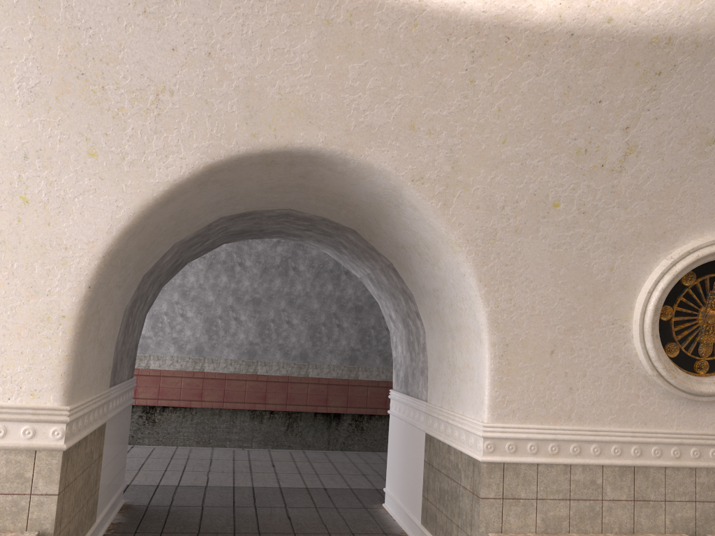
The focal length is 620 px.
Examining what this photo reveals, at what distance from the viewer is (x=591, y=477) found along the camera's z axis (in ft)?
14.3

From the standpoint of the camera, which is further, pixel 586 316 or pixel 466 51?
pixel 586 316

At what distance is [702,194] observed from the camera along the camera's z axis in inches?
164

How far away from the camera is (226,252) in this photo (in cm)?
1130

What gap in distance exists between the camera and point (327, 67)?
342 cm

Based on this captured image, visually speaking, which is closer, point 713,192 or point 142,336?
point 713,192

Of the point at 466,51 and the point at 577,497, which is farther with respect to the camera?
the point at 577,497

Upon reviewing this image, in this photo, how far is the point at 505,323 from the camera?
4.26 m

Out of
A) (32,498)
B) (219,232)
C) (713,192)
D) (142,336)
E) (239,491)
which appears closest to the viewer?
(32,498)

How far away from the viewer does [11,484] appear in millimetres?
3657

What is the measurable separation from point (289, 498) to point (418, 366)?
221 cm

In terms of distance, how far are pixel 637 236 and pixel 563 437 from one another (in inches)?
58.3

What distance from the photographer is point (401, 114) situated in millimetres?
3625

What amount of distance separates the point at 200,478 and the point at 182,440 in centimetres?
463

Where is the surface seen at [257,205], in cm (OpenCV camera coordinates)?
(-84, -53, 521)

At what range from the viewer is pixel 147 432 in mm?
11581

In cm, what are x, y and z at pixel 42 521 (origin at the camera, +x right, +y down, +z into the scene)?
(-187, 150, 367)

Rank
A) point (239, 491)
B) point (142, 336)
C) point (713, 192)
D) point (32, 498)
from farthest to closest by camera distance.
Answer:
point (142, 336) → point (239, 491) → point (713, 192) → point (32, 498)

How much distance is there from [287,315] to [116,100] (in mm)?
8823

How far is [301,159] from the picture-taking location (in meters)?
3.90

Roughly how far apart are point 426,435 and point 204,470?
3.60 meters

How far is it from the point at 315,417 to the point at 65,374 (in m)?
8.80

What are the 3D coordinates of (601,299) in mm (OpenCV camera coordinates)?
(1717, 219, 4357)
